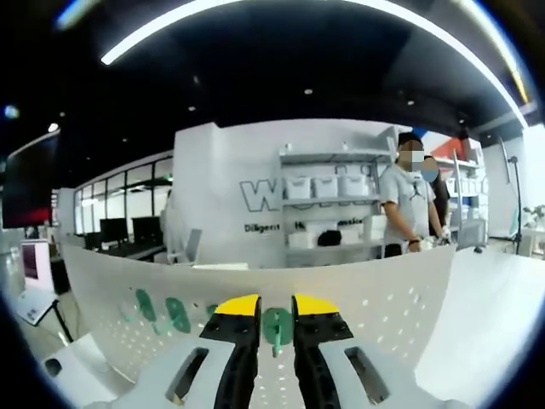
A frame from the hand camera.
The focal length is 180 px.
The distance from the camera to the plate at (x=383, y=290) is 5 inches.
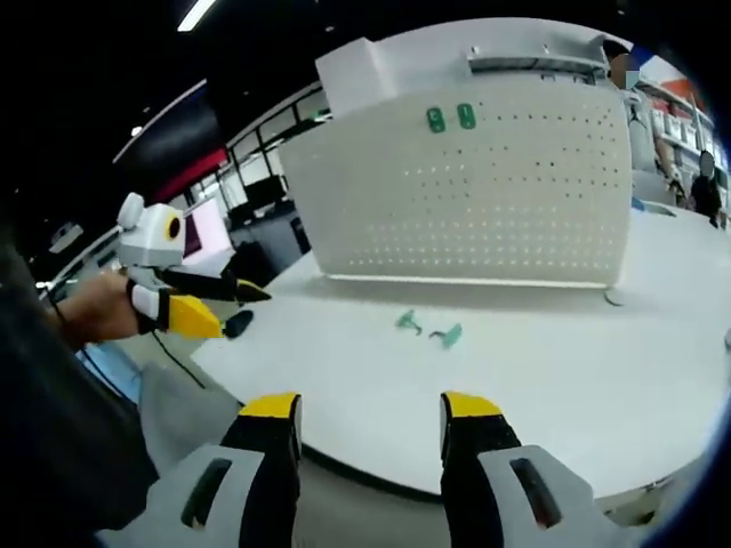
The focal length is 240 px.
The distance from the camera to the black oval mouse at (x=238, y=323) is 21 inches.
